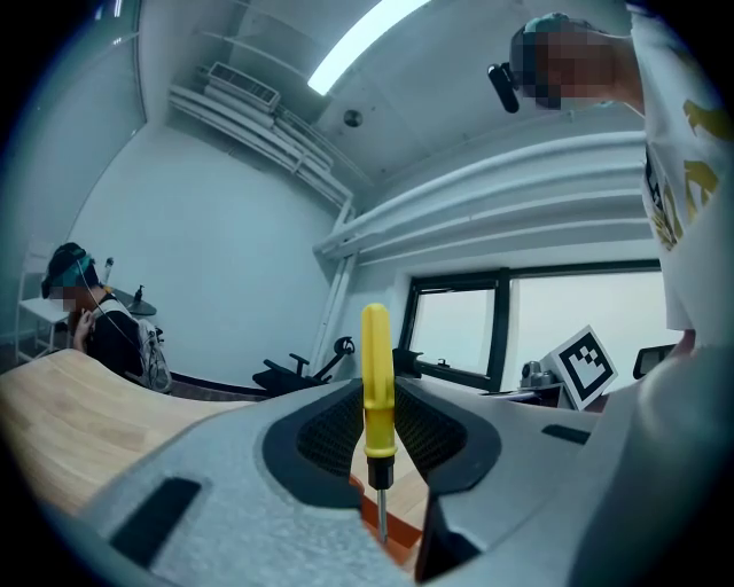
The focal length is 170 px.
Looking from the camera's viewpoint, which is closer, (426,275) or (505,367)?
(505,367)

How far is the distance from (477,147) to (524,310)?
5.636 ft

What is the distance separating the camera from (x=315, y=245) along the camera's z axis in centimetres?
215.9

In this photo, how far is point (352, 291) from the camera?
214.0 centimetres

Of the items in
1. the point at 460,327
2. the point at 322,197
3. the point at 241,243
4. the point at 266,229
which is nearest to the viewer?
the point at 460,327

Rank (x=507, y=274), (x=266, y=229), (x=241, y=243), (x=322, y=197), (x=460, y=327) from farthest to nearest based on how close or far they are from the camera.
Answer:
(x=322, y=197) > (x=266, y=229) > (x=241, y=243) > (x=460, y=327) > (x=507, y=274)

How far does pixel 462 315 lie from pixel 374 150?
220.3 cm

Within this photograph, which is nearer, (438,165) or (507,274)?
(507,274)

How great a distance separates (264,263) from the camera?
1775mm

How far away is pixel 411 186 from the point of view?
6.121ft

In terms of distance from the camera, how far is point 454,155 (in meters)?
1.55

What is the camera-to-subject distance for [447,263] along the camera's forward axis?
1377 mm

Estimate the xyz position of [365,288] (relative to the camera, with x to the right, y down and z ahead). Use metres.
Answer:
(-0.070, -0.066, 1.985)

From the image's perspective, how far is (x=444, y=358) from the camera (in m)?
1.39

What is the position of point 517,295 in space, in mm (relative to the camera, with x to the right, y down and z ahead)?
(1129, 9, 1110)

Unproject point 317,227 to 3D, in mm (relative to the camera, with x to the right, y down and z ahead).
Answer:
(-752, -924, 2262)

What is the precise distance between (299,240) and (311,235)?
0.607ft

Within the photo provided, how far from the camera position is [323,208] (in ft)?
7.70

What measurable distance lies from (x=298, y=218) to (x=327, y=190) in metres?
0.52

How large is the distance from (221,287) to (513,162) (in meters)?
2.52

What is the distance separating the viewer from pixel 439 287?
5.292 ft

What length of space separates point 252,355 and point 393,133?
2980 millimetres
